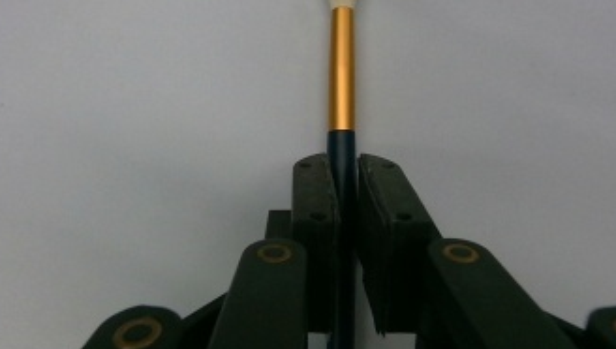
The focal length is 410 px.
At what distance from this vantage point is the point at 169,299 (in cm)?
10.9

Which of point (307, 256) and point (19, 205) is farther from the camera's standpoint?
point (19, 205)

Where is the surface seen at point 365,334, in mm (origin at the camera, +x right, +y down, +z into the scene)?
(14, 38, 97)

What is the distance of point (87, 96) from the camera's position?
116mm

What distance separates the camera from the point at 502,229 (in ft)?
0.354

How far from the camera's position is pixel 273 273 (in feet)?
0.203

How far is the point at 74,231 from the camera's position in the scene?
0.112 metres

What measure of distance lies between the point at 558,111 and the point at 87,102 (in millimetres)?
132

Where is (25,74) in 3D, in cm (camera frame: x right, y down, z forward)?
(-8.2, -2.9, 11.7)

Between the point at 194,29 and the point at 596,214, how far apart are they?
4.80 inches

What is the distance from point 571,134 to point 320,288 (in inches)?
3.36

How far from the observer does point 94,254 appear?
0.111 metres

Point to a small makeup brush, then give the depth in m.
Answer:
[342,59], 0.110 m

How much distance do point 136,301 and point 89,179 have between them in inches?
1.42

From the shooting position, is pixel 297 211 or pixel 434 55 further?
pixel 434 55

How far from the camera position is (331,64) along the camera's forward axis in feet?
0.369

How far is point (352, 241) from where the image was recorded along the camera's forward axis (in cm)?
9.2
